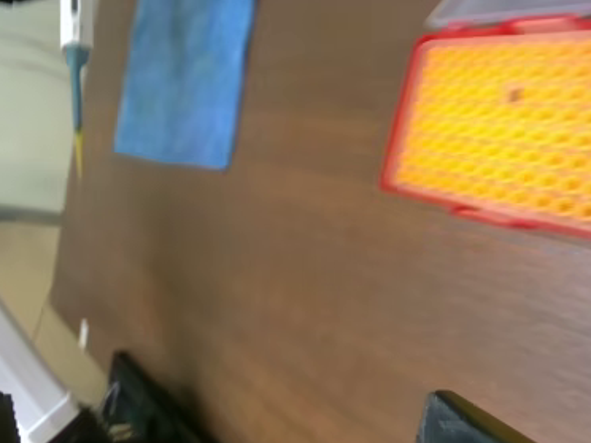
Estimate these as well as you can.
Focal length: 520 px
Estimate depth: pixel (x=80, y=175). Use a full sentence. The depth of pixel (x=80, y=175) is 84.8 cm.
Pixel (x=380, y=169) vs pixel (x=502, y=102): how much deeper into the scene is the first? Use a full sentence. Depth-wise, pixel (x=380, y=169) exceeds pixel (x=502, y=102) by 12.1 cm.
Report the depth value at pixel (x=21, y=96). Use a full sentence. The camera depth at pixel (x=21, y=96) is 150.6 cm.
What's the distance to pixel (x=407, y=308) from the camera position? Use a full sentence. The photo places pixel (x=407, y=308) at a depth of 34.7 cm.
How long would a straight line from pixel (x=188, y=434) to pixel (x=380, y=169) be? Use a full sentence. The actual distance between pixel (x=188, y=434) and pixel (x=380, y=169) is close to 29.9 cm.
